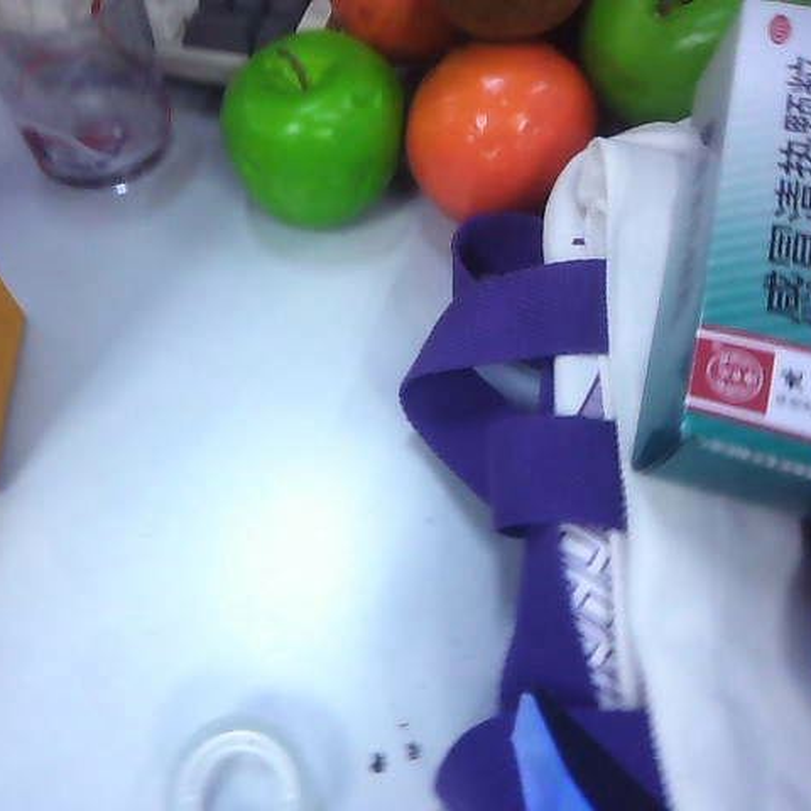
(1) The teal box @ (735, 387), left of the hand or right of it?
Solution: right
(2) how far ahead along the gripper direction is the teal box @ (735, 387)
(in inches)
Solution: 4.2 in
